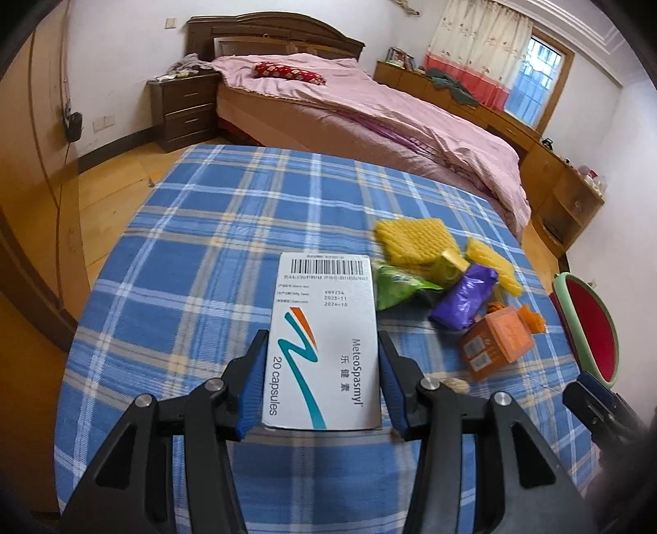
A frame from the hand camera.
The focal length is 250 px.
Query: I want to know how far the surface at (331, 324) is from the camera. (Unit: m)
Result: 0.111 meters.
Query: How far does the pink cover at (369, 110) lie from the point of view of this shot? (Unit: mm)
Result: 888 millimeters.
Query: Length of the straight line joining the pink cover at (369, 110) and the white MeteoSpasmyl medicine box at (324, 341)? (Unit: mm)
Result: 1065 millimeters.
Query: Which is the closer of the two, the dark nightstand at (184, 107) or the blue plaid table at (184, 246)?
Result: The blue plaid table.
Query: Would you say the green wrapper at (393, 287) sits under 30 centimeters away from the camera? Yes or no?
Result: Yes.
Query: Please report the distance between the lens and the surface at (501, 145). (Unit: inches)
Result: 54.7 inches.
